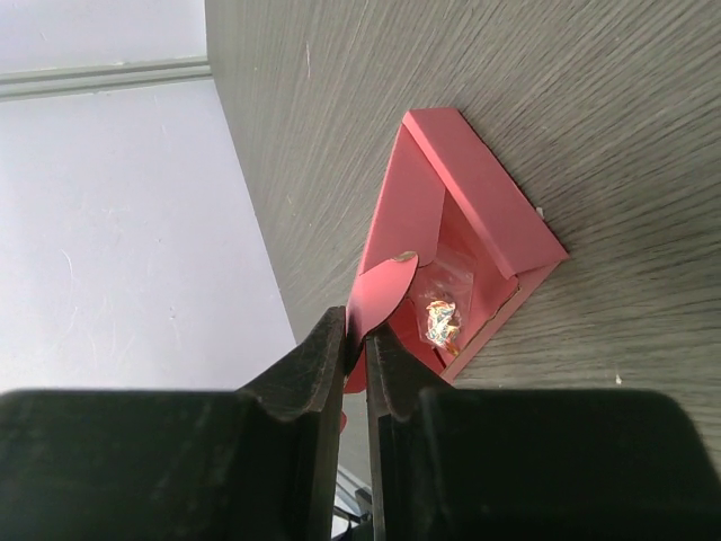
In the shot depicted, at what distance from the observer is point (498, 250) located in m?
0.142

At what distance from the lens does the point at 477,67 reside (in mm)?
168

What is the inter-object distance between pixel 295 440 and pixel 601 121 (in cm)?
12.5

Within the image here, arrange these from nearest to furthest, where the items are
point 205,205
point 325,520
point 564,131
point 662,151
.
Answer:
1. point 325,520
2. point 662,151
3. point 564,131
4. point 205,205

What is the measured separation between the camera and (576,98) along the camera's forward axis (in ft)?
0.434

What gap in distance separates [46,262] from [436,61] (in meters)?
0.712

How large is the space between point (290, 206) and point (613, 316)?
399 mm

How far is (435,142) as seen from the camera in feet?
0.538

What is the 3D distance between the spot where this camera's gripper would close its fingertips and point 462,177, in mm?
64

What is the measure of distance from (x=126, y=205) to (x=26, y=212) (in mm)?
142

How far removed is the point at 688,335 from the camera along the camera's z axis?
0.393ft

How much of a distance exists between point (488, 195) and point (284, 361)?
9.5 centimetres

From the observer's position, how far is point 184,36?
73.7cm

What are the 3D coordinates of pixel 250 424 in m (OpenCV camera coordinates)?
(-0.011, 0.015, 0.042)

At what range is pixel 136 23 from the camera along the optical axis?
0.680 m

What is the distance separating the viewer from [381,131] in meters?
0.253

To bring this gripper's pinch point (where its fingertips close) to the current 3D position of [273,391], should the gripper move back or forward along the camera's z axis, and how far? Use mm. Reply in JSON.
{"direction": "back", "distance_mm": 69}

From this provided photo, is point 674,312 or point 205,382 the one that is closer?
point 674,312

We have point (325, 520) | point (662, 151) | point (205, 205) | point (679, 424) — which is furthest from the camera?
point (205, 205)

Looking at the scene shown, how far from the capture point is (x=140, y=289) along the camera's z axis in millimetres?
702

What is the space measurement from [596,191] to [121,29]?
2.607 feet

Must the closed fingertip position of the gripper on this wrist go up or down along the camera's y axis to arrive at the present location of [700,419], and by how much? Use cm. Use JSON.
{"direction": "down", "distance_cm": 2.4}

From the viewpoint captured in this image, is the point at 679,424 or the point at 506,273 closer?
the point at 679,424

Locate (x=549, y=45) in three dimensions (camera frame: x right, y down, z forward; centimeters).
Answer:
(5.8, -7.0, 13.6)

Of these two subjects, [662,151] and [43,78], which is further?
[43,78]

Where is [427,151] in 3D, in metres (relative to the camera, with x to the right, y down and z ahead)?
(0.024, -0.044, 0.165)

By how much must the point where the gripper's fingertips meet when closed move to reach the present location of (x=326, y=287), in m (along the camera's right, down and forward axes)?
(-0.033, 0.000, 0.296)
